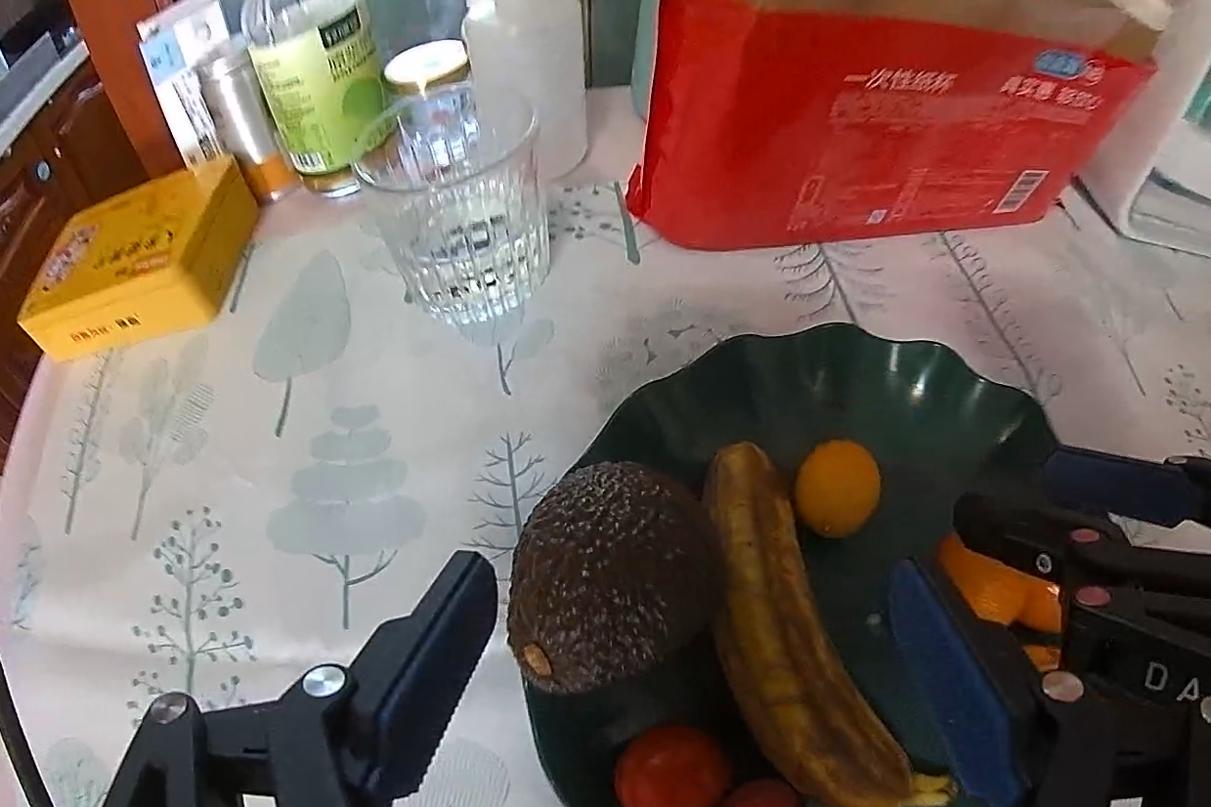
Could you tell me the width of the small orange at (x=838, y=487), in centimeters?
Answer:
3.2 centimeters
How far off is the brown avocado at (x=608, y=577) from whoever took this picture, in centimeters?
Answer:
15.0 centimeters
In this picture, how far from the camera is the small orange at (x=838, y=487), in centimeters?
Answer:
20.4 centimeters
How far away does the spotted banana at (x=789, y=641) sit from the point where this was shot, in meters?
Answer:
0.166 meters
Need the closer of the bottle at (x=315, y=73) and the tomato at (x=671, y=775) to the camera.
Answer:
The tomato
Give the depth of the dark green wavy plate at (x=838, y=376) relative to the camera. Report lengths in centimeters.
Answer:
24.4 centimeters
